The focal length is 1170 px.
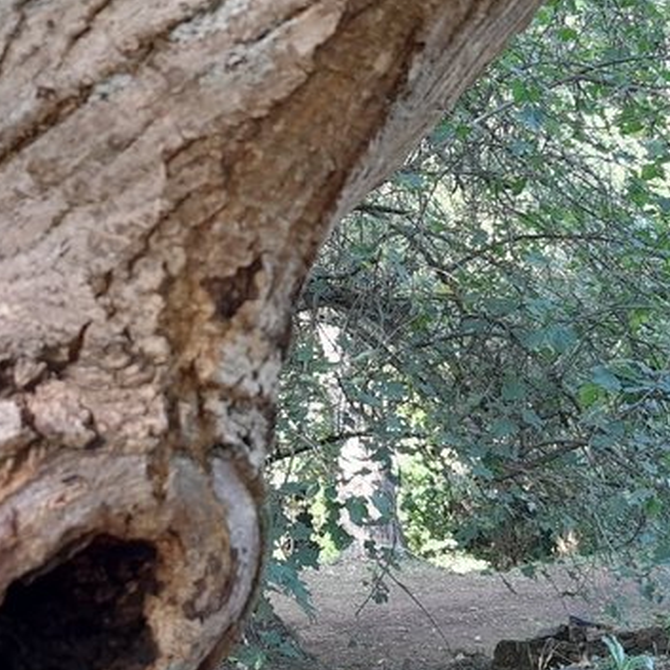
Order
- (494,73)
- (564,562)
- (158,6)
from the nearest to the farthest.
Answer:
(158,6) < (494,73) < (564,562)

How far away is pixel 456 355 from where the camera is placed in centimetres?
496

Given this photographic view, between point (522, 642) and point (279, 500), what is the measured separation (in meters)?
4.30

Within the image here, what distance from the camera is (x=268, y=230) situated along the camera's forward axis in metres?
1.04

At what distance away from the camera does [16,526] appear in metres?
0.96

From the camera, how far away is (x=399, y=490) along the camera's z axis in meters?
5.54

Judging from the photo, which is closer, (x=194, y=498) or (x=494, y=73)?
(x=194, y=498)

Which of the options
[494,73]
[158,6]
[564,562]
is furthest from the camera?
[564,562]

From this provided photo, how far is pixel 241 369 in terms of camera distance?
105 cm

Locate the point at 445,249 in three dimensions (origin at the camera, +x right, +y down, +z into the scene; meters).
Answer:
(0.49, -0.38, 5.23)

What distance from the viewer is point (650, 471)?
188 inches

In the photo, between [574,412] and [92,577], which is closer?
[92,577]

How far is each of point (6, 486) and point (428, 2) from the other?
544 millimetres

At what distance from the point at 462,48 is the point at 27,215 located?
44 cm

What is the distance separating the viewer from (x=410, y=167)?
4.50 meters

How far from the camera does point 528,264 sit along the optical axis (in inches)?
205

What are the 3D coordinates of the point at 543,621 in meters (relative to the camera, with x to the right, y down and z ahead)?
(1.72, 2.36, 9.72)

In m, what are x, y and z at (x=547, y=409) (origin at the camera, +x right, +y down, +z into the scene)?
(0.88, 0.31, 4.90)

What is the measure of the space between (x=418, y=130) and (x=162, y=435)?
427 mm

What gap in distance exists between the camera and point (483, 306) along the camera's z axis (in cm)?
475

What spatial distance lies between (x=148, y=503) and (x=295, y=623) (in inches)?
355

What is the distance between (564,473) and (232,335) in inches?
160

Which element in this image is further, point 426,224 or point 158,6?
point 426,224
